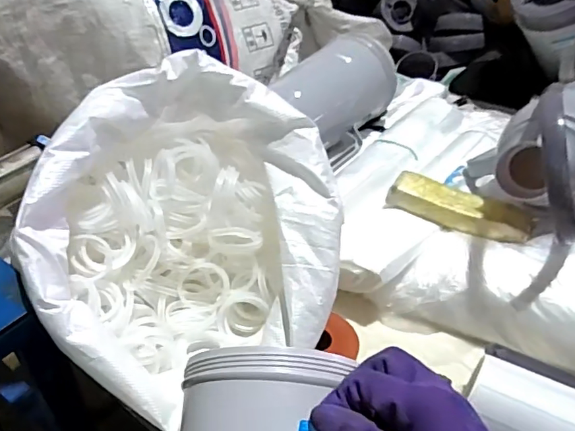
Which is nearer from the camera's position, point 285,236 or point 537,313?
point 285,236

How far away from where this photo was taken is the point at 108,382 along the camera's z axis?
16.88 inches

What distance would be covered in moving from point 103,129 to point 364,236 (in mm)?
363

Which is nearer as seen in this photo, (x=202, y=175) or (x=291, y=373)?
(x=291, y=373)

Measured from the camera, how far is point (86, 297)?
0.486 meters

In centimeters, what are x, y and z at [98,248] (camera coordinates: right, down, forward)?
(-22.2, 3.7, 53.6)

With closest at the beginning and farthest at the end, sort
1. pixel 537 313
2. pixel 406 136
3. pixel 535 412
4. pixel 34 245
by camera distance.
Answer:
pixel 34 245 < pixel 535 412 < pixel 537 313 < pixel 406 136

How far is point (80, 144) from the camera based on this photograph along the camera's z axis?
0.494 metres

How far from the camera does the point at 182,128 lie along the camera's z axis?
64.3cm

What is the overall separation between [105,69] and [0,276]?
35.8 centimetres

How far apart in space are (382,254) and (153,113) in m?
0.333

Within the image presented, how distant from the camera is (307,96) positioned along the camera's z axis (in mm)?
913

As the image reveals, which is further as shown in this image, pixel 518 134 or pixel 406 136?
pixel 406 136

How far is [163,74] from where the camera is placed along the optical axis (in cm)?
55.0

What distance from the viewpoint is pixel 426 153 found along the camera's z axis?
86.4 cm

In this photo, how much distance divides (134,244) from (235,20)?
475mm

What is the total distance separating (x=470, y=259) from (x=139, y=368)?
1.409 ft

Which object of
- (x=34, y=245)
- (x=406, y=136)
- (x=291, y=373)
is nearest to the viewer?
(x=291, y=373)

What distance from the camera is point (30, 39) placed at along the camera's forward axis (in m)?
0.670

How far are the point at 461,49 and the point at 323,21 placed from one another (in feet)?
2.498

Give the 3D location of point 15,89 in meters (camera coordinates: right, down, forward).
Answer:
(-0.419, -0.195, 0.711)

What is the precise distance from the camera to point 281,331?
1.661ft

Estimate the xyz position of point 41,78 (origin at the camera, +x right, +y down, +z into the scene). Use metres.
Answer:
(-0.366, -0.203, 0.695)
